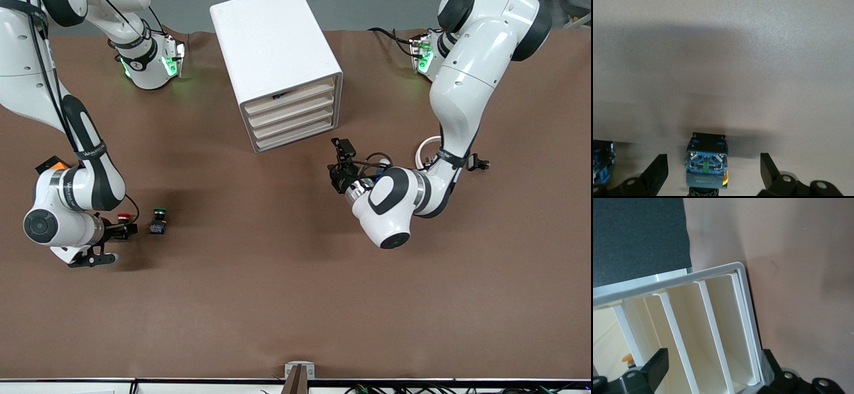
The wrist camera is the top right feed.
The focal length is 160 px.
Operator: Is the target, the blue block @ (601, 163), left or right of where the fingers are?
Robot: left
